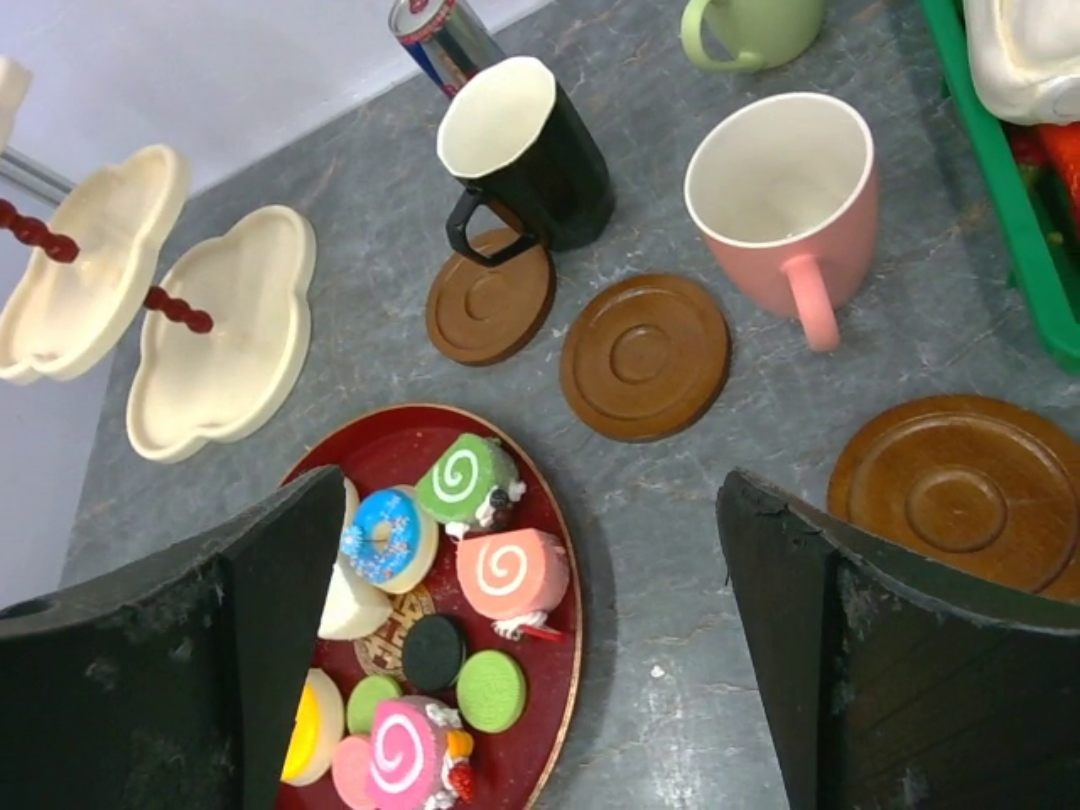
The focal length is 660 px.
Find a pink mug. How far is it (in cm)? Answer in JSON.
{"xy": [782, 181], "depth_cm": 33.7}
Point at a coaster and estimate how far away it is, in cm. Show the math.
Position in the image: (647, 353)
Endpoints: (568, 397), (725, 319)
Apparent size = sqrt((725 - 568)^2 + (397 - 319)^2) = 175 px
Physical size: about 10.7 cm
Depth = focal length * physical size / apparent size = 660 * 10.7 / 175 = 40.4 cm
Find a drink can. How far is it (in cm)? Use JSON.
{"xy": [444, 34], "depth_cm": 43.3}
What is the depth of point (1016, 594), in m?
0.080
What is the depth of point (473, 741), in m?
0.385
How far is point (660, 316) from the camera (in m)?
0.410
